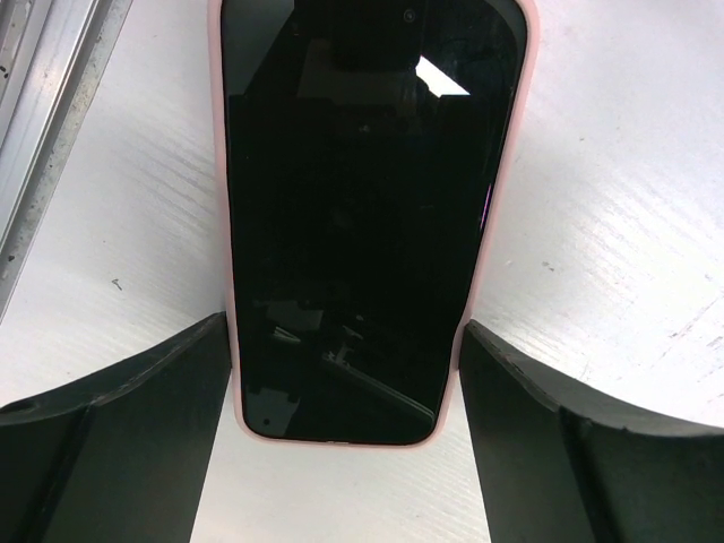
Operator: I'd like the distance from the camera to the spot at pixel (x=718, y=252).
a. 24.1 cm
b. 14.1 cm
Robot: b
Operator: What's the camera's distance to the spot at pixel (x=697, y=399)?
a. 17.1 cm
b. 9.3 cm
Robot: a
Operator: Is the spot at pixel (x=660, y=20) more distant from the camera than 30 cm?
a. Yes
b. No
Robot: b
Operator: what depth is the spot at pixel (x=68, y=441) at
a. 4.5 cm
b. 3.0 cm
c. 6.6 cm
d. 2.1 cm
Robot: c
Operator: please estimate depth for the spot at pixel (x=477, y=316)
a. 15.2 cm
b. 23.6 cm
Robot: a
